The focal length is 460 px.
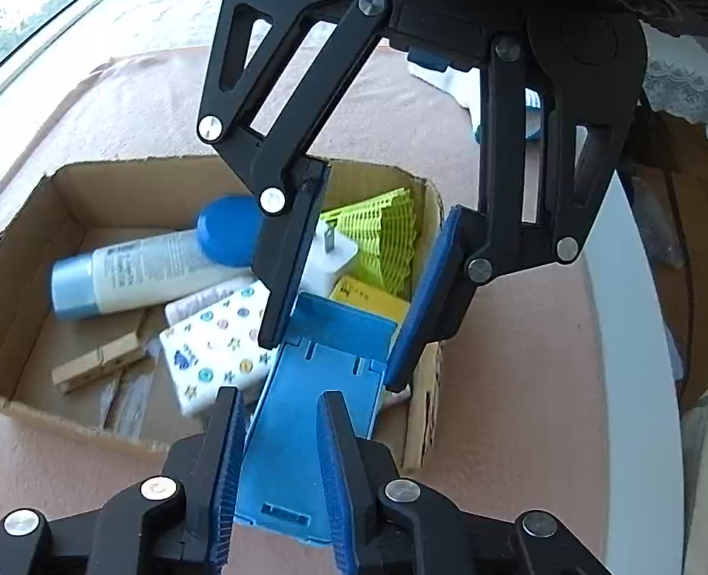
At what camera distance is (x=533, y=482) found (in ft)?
0.722

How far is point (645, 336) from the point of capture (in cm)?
26.8

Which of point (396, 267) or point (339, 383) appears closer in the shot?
point (339, 383)

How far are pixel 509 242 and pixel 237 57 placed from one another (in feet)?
0.280

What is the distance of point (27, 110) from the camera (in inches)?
17.51

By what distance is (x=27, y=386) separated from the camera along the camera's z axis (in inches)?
9.37

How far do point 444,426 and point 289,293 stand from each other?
0.150 metres

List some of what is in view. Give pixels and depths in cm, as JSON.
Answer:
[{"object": "bottle", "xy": [137, 270], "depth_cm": 25.0}, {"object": "box", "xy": [12, 251], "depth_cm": 23.5}]

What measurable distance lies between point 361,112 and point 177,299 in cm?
23.8

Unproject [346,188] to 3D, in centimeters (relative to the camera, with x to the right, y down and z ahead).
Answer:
(-0.4, -5.8, 26.3)

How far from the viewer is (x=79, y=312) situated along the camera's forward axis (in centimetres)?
24.3

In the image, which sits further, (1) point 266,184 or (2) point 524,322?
(2) point 524,322

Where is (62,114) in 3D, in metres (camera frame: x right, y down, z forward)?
(-0.326, -0.202, 0.418)

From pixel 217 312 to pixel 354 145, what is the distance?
0.644ft

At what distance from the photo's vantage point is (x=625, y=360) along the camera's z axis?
10.19 inches

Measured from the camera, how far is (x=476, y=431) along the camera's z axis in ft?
0.779

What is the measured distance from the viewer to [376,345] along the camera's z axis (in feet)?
0.477

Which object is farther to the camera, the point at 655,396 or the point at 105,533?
the point at 655,396
